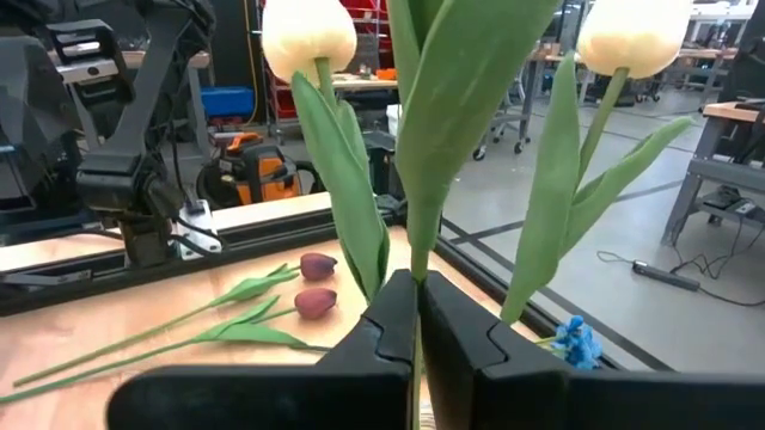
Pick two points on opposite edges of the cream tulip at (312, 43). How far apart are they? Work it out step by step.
True span ~ 3.4 cm
Edges: (262, 43), (356, 43)
Span in the image = 356 - 262 = 94 px
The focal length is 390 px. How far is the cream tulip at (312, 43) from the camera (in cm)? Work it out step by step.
Depth = focal length * true span / span in the image = 390 * 3.4 / 94 = 14.1 cm
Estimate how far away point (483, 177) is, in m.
3.330
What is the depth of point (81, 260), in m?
0.492
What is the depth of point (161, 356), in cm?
38.0
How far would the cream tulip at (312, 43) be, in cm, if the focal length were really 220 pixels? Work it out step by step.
Depth = focal length * true span / span in the image = 220 * 3.4 / 94 = 8.0 cm
